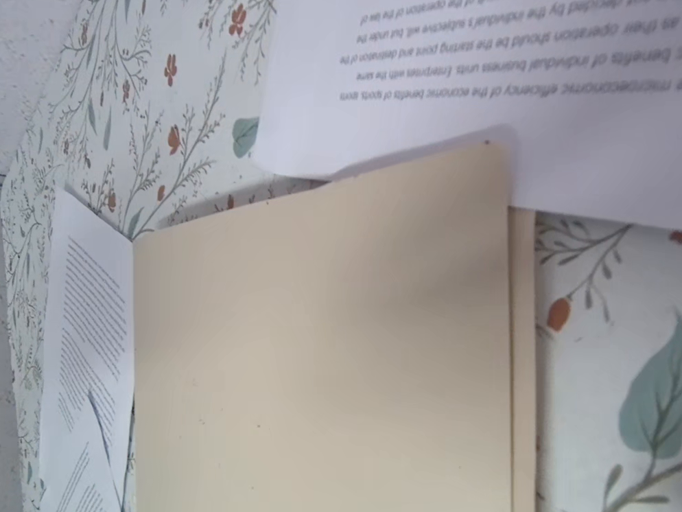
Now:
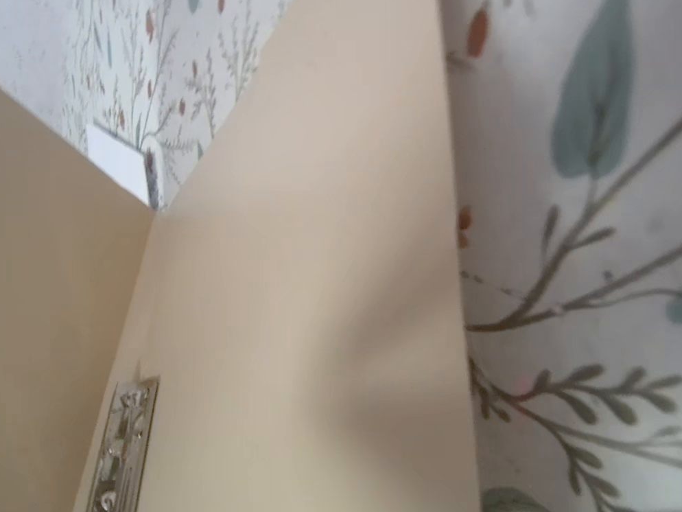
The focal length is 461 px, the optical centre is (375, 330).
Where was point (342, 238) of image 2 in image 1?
[410, 428]
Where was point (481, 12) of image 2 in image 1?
[563, 300]
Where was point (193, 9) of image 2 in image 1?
[240, 153]
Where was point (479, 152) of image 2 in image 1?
[552, 400]
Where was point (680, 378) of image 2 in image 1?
out of view
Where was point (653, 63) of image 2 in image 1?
out of view
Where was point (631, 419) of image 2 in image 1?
out of view
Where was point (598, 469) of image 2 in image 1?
out of view
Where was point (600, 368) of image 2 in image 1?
out of view
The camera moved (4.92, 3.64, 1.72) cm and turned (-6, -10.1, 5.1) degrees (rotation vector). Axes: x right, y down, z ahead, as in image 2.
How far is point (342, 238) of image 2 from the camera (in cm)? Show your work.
Match in image 1: (410, 428)
Lens distortion: small
Without the rotation = (410, 428) rotated by (6, 10.1, -5.1) degrees = (499, 373)
Shift in x = 499 - 342 = 157 px
Pixels from centre = 499 - 375 = 124 px
Depth = (focal length * move right - pixels from centre * move ahead) / shift = (461 * 4.92 - 124 * 1.72) / 157 = (2268.12 - 213.28) / 157 = 2054.84 / 157 = 13.1 cm
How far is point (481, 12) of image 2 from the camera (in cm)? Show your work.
Match in image 1: (563, 300)
Lens distortion: small, but non-square pixels can throw off triangulation
Depth by eye ~ 9.6 cm
